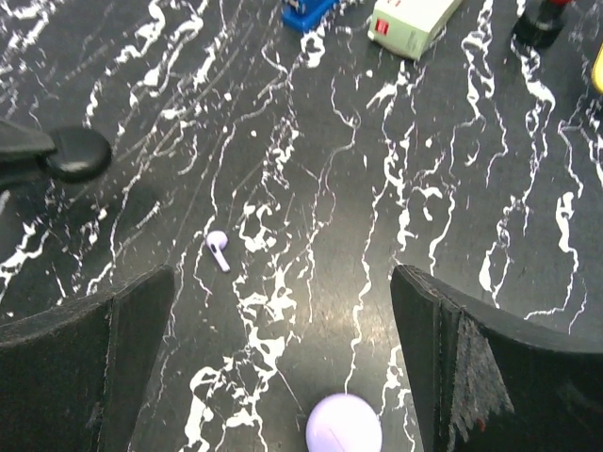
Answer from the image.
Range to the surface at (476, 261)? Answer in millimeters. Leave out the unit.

290

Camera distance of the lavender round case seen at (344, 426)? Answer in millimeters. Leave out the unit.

237

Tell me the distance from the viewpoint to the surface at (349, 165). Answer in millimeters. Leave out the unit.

321

